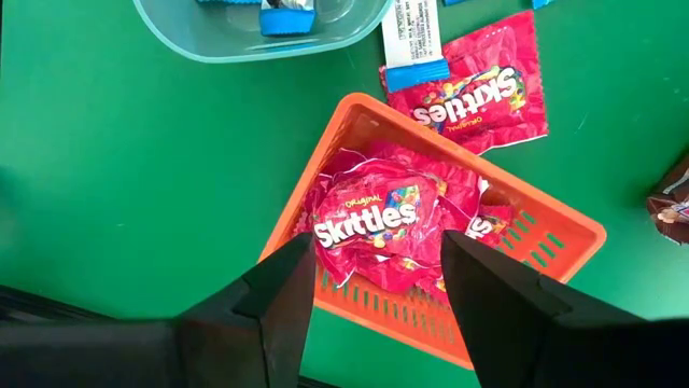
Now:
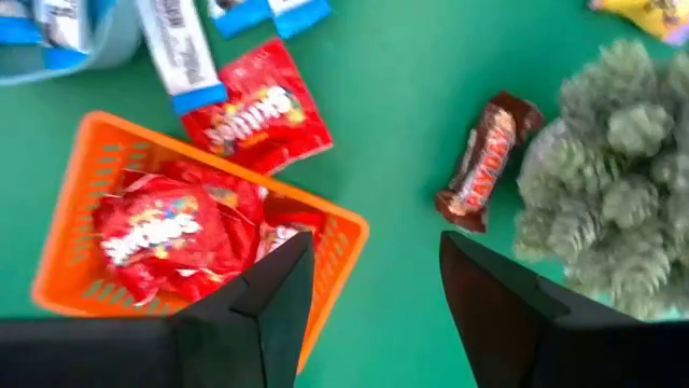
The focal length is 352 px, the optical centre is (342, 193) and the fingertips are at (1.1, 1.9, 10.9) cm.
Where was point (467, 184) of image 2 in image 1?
out of view
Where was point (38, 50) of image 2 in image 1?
[255, 12]
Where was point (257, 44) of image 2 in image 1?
[503, 17]
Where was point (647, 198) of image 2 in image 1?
out of view
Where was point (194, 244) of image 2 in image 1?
[410, 235]
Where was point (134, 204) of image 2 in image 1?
[351, 187]
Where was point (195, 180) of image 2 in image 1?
[406, 165]
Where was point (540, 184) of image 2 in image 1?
out of view
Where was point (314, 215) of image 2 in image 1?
[508, 207]
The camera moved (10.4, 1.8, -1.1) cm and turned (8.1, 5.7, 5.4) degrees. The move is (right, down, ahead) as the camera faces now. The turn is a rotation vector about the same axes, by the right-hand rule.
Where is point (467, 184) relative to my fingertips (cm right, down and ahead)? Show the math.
Match in image 1: out of view, so can't triangulate
Estimated depth ≈ 23.4 cm
Right of the camera = (x - centre x) * depth / focal length = (467 - 342) * 23.4 / 352 = 8.3 cm
Down from the camera = (y - centre y) * depth / focal length = (184 - 193) * 23.4 / 352 = -0.6 cm
Offset = (right, down, depth) - fingertips = (8.3, -0.6, 23.4) - (1.1, 1.9, 10.9) = (7.2, -2.5, 12.5) cm
Would the fingertips close on that exact spot? no
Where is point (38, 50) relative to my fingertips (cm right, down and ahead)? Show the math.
Match in image 1: (255, 12)
Lens distortion: small
With the camera's turn undone = (255, 12) rotated by (-8.1, -5.7, -5.4) degrees = (209, 77)
Disparity in x = 209 - 38 = 171 px
Pixels from centre = 209 - 342 = -133 px
Depth = (focal length * move right - pixels from centre * move ahead) / disparity = (352 * 10.4 - (-133) * (-1.1)) / 171 = (3660.8 - 146.3) / 171 = 3514.5 / 171 = 20.6 cm
Right of the camera ≈ -18.0 cm
Down from the camera ≈ -8.4 cm
Offset = (right, down, depth) - fingertips = (-18.0, -8.4, 20.6) - (1.1, 1.9, 10.9) = (-19.1, -10.3, 9.7) cm
Would the fingertips close on that exact spot? no
